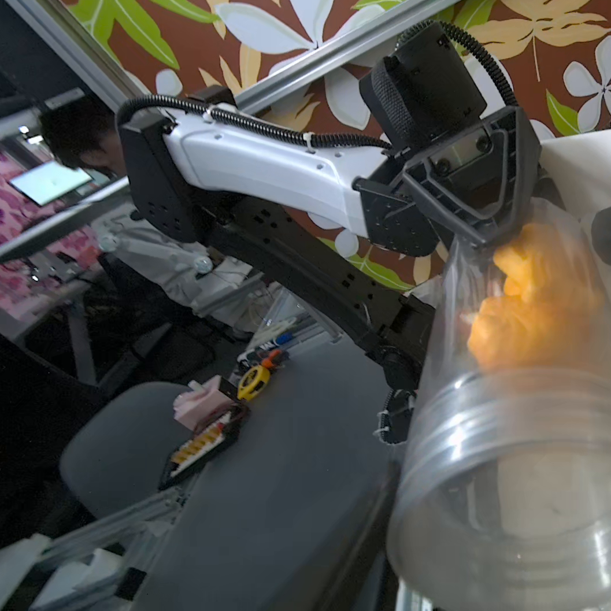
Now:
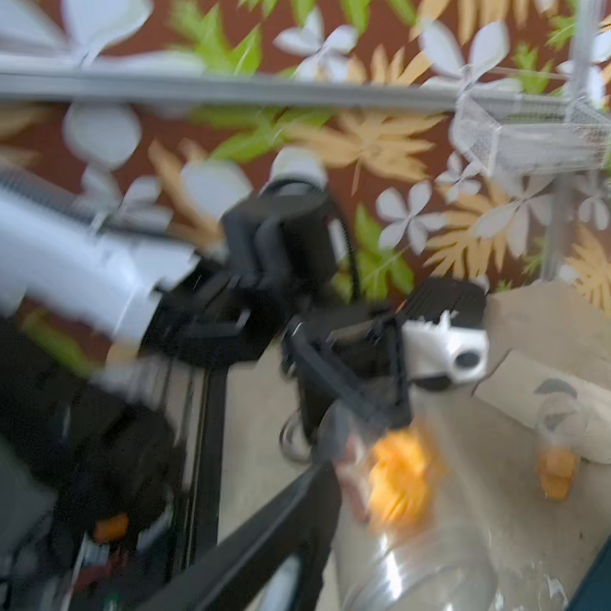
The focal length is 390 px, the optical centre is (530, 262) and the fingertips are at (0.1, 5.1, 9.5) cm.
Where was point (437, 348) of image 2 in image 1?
[605, 161]
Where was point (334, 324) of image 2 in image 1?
[445, 144]
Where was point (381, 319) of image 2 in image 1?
[492, 120]
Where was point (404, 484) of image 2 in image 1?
[511, 312]
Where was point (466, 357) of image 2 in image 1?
out of view
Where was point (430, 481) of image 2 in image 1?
[560, 313]
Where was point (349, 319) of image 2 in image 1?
[463, 135]
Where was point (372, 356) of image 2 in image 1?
[488, 174]
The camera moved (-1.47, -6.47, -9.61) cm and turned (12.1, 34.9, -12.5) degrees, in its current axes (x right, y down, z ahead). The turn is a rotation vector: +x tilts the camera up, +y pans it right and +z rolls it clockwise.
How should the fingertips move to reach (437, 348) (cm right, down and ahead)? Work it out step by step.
Same point in image 1: (605, 161)
Lens distortion: small, but non-square pixels can throw off triangulation
Depth ≈ 31.1 cm
Right of the camera ≈ -7.5 cm
Down from the camera ≈ 6.4 cm
Offset = (right, down, depth) - fingertips = (-7.5, 6.4, 31.1) - (0.1, 5.1, 9.5) = (-7.6, 1.3, 21.6) cm
If I closed now, would that point be between the fingertips? no
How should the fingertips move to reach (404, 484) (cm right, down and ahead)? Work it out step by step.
Same point in image 1: (511, 312)
Lens distortion: small
Corrected for the turn = (511, 312) rotated by (-12.1, -34.9, 12.5) degrees = (192, 389)
Parallax in x = 192 - 404 = -212 px
Pixels from centre = 192 - 530 = -338 px
Depth = (focal length * move right - pixels from centre * move ahead) / parallax = (390 * (-1.47) - (-338) * (-9.61)) / (-212) = (-573.3 - 3248.18) / (-212) = -3821.48 / (-212) = 18.0 cm
Right of the camera ≈ -5.8 cm
Down from the camera ≈ 9.6 cm
Offset = (right, down, depth) - fingertips = (-5.8, 9.6, 18.0) - (0.1, 5.1, 9.5) = (-5.9, 4.5, 8.5) cm
If I closed now, would that point be between the fingertips? no
